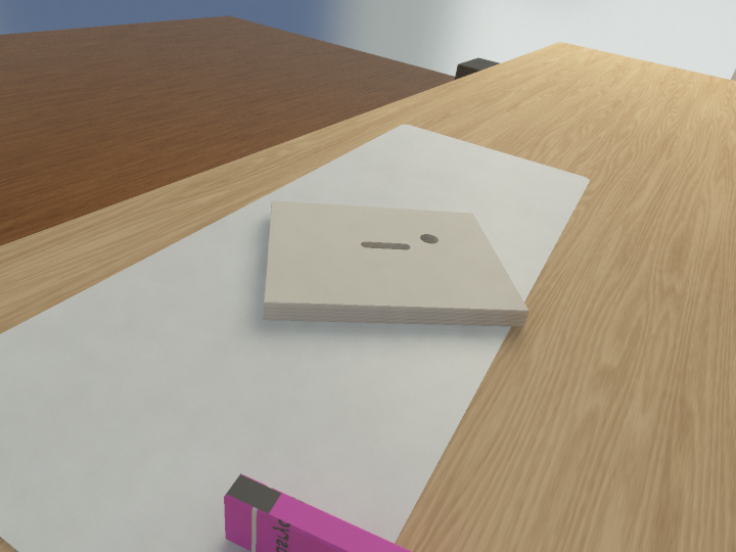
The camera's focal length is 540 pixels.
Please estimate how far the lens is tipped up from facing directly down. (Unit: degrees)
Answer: 56°
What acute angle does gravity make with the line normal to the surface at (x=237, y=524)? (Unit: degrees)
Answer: 90°
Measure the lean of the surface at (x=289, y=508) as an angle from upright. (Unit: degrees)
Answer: 90°
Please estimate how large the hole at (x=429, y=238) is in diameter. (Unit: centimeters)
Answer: 1.3 cm
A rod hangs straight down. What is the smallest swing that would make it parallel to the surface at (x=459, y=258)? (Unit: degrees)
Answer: 90°
